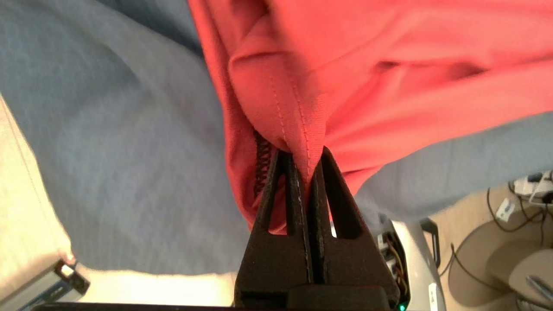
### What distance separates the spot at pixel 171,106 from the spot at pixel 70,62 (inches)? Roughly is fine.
2 inches.

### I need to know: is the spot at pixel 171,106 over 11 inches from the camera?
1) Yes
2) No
2) No

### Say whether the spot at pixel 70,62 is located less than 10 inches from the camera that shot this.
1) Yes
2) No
1) Yes

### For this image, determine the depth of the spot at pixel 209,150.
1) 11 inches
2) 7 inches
2) 7 inches

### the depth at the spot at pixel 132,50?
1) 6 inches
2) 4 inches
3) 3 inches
1) 6 inches

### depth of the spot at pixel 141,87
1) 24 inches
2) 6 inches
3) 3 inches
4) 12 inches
2) 6 inches

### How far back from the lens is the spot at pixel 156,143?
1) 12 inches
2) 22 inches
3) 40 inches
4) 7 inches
4) 7 inches

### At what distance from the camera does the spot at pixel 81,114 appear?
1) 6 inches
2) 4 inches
1) 6 inches

